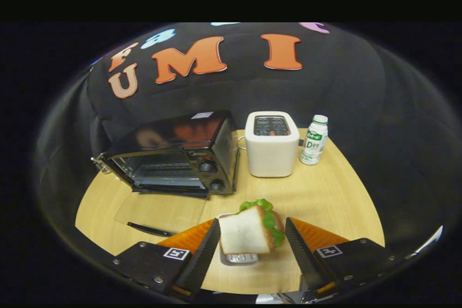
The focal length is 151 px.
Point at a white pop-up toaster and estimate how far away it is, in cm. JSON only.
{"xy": [271, 149], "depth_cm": 31.5}
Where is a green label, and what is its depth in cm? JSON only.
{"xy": [315, 135], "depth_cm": 34.6}
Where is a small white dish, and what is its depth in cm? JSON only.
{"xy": [239, 259], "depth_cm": 24.1}
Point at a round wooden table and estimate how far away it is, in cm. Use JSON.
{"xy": [335, 196], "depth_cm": 33.6}
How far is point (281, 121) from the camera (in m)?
0.370
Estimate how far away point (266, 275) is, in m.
0.219
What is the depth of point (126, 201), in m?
0.365
